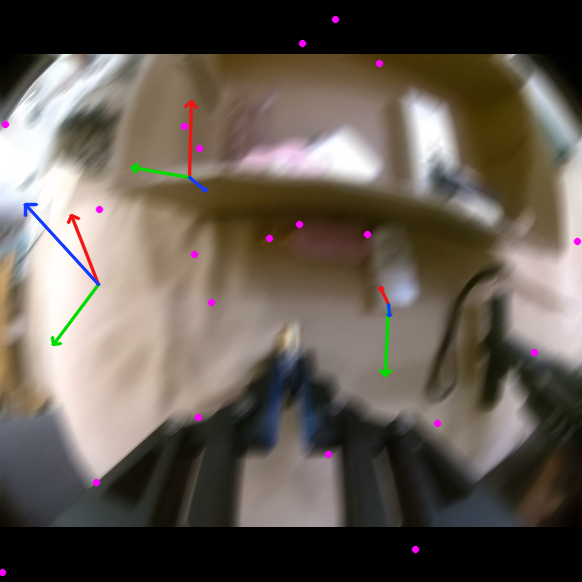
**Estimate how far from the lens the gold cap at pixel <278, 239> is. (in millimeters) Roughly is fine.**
About 126 millimetres

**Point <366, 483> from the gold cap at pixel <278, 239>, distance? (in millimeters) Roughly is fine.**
About 121 millimetres

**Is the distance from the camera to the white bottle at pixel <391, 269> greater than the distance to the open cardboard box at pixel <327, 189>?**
Yes

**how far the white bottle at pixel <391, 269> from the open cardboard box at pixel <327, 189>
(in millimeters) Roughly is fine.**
About 78 millimetres

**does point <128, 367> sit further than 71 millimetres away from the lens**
Yes

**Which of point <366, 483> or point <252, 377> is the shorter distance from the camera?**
Point <366, 483>

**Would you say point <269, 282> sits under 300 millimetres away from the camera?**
Yes

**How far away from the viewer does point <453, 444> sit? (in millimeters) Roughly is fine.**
About 116 millimetres

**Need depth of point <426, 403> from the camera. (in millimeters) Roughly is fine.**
About 120 millimetres

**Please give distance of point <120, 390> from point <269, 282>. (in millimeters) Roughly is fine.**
About 121 millimetres

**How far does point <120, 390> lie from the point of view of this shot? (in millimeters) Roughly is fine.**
About 107 millimetres

